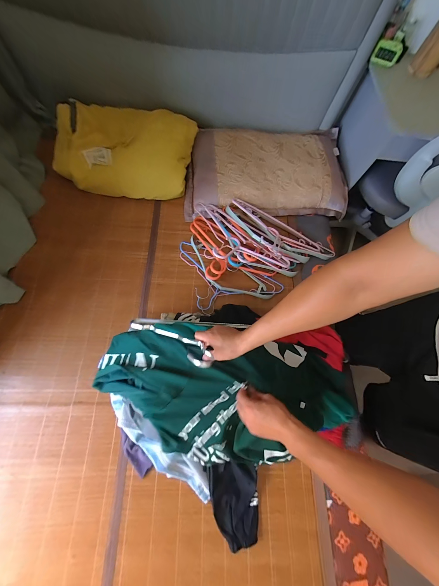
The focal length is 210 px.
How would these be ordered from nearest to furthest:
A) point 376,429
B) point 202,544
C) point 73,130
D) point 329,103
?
1. point 202,544
2. point 376,429
3. point 73,130
4. point 329,103

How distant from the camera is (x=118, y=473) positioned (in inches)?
24.13

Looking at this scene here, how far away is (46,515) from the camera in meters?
0.574

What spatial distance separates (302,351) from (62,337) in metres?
0.802

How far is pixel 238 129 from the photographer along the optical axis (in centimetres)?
92.3

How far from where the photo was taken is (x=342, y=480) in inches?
12.28

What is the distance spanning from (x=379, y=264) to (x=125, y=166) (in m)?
0.879

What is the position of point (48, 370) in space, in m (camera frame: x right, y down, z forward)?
(-0.553, 0.250, 0.688)

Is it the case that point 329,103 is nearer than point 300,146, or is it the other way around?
point 300,146

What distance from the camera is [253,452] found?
54.0cm

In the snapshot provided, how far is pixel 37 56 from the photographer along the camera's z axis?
2.644 ft

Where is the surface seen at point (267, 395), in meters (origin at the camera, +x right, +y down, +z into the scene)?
(0.106, 0.226, 0.471)

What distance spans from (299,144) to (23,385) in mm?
1390

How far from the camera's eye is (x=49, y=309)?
74.2 centimetres

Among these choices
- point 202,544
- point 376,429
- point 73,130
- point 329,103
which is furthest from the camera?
point 329,103

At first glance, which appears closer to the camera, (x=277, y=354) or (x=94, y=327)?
(x=277, y=354)

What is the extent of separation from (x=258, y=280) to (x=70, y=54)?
1132mm

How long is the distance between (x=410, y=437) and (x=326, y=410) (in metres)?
0.224

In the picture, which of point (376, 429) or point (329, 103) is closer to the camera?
point (376, 429)

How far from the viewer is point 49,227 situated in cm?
78.5

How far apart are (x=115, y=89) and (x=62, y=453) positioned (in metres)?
1.463

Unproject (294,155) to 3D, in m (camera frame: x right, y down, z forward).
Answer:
(0.321, -0.589, 0.915)

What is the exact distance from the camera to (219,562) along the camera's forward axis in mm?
555
